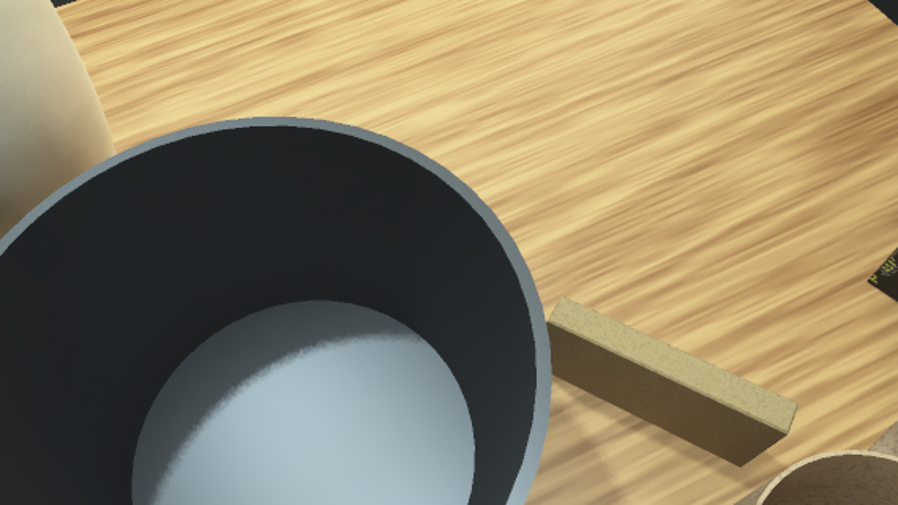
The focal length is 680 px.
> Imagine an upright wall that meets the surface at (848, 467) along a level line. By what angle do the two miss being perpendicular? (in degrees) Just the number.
89
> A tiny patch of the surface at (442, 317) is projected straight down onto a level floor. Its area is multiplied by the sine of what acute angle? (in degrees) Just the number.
11
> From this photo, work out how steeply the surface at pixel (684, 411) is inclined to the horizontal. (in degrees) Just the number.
90
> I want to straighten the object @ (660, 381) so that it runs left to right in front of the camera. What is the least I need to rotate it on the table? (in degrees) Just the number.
29
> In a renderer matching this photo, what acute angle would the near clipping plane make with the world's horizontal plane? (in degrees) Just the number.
32
